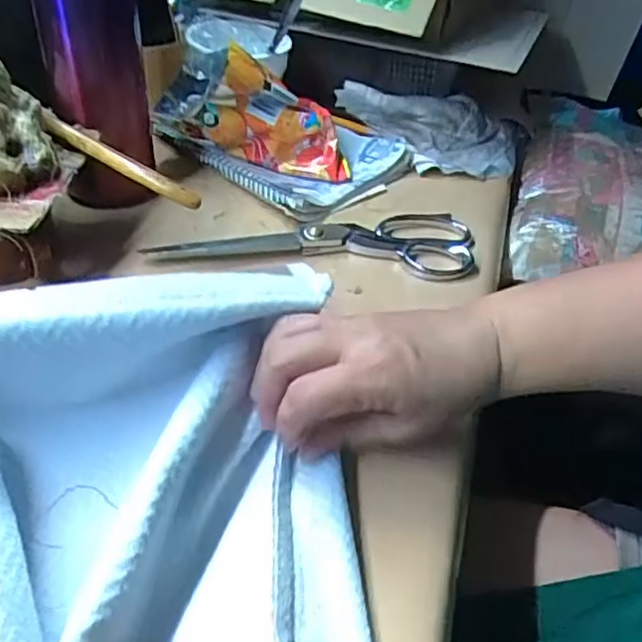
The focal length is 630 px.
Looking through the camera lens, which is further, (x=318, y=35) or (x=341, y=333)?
(x=318, y=35)

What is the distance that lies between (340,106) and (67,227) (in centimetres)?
27.9

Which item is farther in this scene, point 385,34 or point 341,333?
point 385,34

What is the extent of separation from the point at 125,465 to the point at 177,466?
0.165ft

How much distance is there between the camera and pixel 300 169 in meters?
0.534

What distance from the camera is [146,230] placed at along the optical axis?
471mm

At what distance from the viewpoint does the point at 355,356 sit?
0.278 m

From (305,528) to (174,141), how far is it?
1.310 ft

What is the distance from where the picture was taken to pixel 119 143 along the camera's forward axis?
1.554ft

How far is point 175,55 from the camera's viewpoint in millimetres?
544

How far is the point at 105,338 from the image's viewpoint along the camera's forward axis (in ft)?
0.907

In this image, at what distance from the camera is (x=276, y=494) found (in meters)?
0.289

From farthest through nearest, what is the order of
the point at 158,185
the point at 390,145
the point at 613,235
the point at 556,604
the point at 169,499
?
the point at 390,145, the point at 613,235, the point at 158,185, the point at 556,604, the point at 169,499

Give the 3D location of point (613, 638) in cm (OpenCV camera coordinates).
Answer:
(15.1, 16.3, 32.4)

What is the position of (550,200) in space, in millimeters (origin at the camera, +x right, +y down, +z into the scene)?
(201, -106, 554)

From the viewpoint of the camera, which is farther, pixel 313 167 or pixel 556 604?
pixel 313 167

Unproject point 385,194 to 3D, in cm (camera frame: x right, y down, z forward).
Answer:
(5.5, -10.8, 53.8)

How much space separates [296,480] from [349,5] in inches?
15.35

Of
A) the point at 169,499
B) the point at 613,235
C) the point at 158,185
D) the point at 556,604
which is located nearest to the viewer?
the point at 169,499

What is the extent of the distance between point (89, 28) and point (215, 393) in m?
0.273

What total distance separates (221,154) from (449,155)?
20.9cm

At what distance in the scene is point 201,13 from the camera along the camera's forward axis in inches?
23.21

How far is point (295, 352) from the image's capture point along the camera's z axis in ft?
0.941
